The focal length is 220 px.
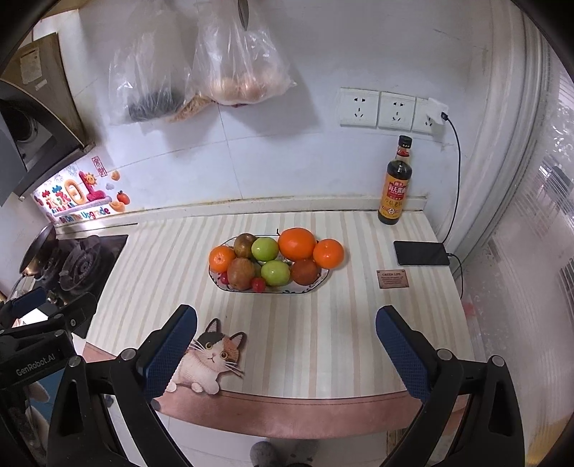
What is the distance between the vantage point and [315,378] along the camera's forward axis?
341 millimetres

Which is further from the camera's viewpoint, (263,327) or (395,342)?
(263,327)

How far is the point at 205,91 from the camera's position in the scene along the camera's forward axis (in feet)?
1.04

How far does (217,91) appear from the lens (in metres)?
0.29

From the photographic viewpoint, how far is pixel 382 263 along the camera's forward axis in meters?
0.48

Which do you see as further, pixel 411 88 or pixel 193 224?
pixel 193 224

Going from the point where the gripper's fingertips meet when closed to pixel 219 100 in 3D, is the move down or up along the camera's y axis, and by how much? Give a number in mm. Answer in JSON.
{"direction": "up", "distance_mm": 283}

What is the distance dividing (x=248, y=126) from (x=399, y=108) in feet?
1.12

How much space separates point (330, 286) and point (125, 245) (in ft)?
2.17

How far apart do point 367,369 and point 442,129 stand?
56.0cm

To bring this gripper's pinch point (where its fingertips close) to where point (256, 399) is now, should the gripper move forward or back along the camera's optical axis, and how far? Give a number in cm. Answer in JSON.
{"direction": "forward", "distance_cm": 19.5}

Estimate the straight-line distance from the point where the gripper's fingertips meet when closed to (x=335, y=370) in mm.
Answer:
304

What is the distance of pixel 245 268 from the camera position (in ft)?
1.43

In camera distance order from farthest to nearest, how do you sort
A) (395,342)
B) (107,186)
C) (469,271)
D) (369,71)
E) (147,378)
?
(107,186)
(469,271)
(369,71)
(395,342)
(147,378)

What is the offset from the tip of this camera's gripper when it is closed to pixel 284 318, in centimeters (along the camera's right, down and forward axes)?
(-0.3, 11.2, 29.6)

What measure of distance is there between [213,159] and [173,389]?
0.54m

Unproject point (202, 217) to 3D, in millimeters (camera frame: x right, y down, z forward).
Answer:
(-257, -83, 650)

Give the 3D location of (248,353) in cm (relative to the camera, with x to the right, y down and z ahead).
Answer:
(-7.2, 20.9, 38.3)

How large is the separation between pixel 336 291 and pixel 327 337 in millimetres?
103

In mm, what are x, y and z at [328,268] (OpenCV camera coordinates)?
(85, 50, 441)

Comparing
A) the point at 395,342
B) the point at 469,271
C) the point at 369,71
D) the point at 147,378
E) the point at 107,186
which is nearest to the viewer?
the point at 147,378

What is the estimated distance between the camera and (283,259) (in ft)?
1.64

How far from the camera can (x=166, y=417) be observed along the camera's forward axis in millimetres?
300

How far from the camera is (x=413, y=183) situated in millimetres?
528

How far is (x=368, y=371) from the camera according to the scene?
0.34 m

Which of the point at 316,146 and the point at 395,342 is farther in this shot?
the point at 316,146

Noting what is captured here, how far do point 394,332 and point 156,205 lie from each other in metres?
0.75
